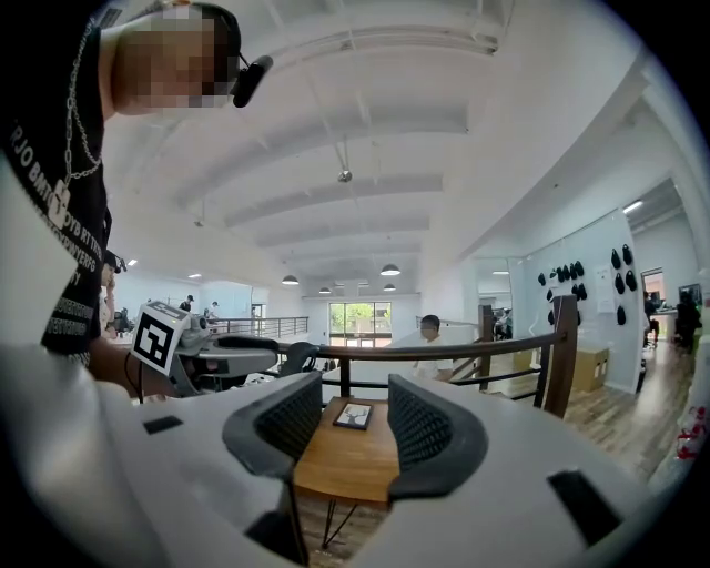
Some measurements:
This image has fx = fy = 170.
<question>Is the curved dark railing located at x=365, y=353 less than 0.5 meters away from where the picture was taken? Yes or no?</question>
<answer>no</answer>
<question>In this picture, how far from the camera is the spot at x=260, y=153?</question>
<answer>2.01 meters</answer>
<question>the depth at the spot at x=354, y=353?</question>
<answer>0.96 meters</answer>
